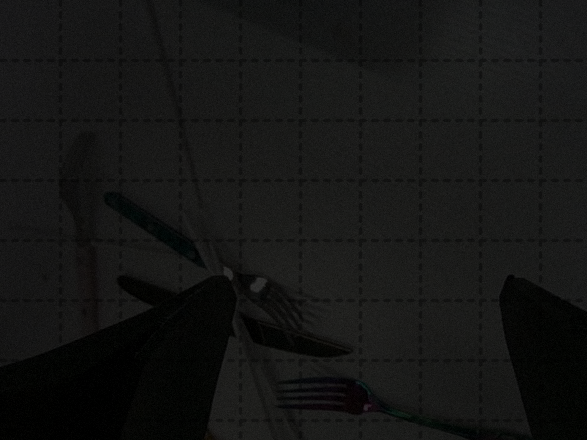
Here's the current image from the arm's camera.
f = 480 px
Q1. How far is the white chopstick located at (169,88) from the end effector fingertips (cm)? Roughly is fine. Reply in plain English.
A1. The fingertips are 30 centimetres from the white chopstick located at (169,88).

